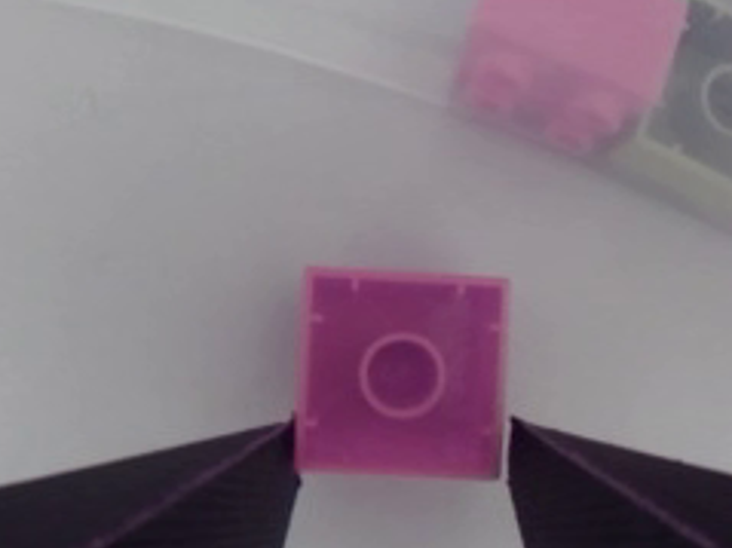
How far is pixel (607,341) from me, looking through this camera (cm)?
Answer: 12.6 cm
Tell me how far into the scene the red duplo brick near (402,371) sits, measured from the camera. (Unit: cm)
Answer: 12.8 cm
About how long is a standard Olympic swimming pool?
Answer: 50 metres
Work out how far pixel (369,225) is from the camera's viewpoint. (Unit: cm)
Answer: 12.8 cm
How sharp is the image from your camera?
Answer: It's rather soft and blurry, with a hazy look.
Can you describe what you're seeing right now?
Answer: I see a pink toy brick with its hollow underside facing me, between two dark gripper fingers over a pale surface, with more bricks at the upper right that look hazy.
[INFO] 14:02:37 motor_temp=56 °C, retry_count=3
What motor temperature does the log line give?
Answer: 56 °C
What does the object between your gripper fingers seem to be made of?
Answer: Plastic
